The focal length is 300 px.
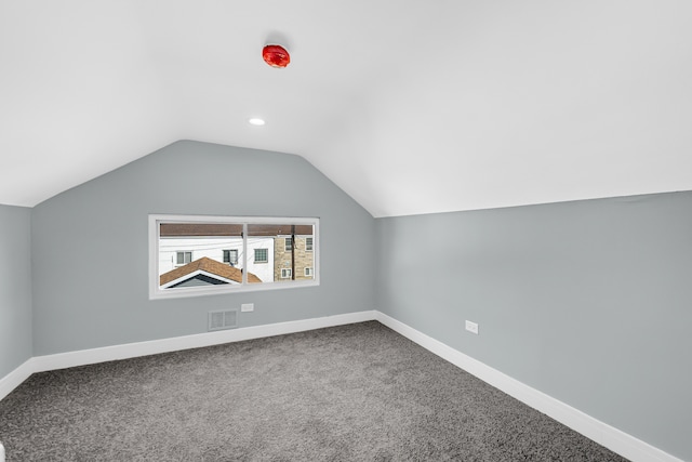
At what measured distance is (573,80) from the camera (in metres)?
1.39

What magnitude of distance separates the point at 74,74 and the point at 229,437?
7.33ft

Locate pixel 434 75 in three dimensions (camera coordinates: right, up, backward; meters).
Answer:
(0.51, 0.90, -1.75)

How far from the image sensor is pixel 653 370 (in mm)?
1712

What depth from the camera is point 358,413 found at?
7.38 feet

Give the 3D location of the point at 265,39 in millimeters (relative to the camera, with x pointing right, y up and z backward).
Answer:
(-429, 1019, -1614)

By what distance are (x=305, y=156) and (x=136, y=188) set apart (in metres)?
1.92

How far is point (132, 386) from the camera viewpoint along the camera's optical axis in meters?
2.63

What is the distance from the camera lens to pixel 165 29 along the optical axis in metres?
1.51

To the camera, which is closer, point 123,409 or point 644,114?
point 644,114

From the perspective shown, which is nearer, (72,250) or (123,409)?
(123,409)

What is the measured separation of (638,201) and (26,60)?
10.1 ft

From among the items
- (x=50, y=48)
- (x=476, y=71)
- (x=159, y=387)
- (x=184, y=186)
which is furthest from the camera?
(x=184, y=186)

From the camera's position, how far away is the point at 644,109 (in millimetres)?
1355

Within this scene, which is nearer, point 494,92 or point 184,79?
point 494,92

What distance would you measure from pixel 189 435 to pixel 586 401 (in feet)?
8.68

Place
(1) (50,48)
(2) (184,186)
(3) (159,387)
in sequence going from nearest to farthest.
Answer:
(1) (50,48) < (3) (159,387) < (2) (184,186)

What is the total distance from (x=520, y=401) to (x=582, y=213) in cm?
151

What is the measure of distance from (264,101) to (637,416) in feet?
10.6

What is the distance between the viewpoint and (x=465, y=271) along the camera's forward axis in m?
2.96

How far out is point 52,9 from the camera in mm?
1061

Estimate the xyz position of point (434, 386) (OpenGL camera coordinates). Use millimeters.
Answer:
(760, -1343, -2615)

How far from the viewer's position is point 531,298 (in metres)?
2.35
